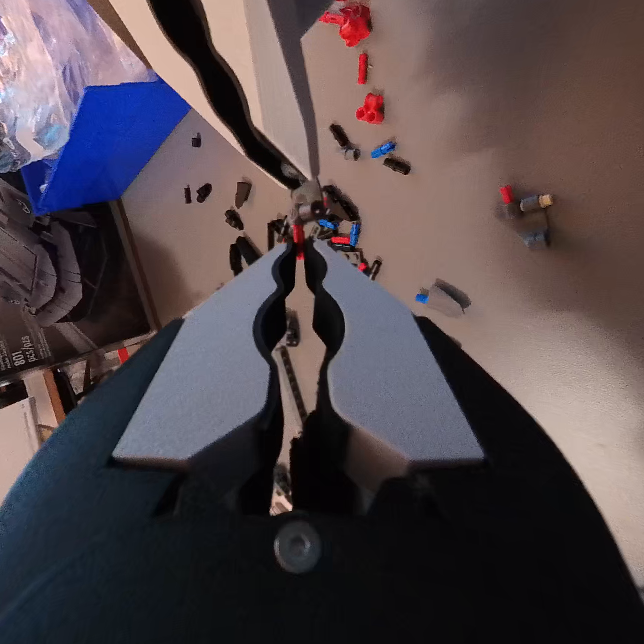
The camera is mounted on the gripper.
Operator: Tell me the distance from the viewpoint to the point at <95, 324>. Reply in plain English.
Robot: About 49.7 centimeters from the camera.
Operator: Tell me the distance from the viewpoint to the point at <343, 188>. Reply in plain English.
Robot: About 24.7 centimeters from the camera.
Operator: Tell me the distance from the viewpoint to the point at <168, 58>. Reply in plain English.
Robot: About 11.6 centimeters from the camera.
Operator: Tell me the distance from the viewpoint to the point at <21, 413>. Reply in plain English.
Robot: About 35.0 centimeters from the camera.
Operator: Tell me the distance from the viewpoint to the point at <360, 206>. Reply in plain English.
Robot: About 24.3 centimeters from the camera.
Operator: Tell me the distance from the viewpoint to the point at <103, 138>. Reply in plain English.
Robot: About 32.1 centimeters from the camera.
